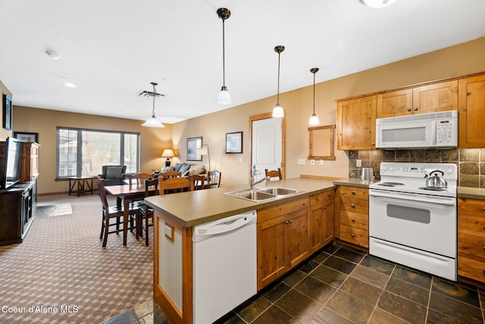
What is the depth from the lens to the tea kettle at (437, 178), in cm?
235.0
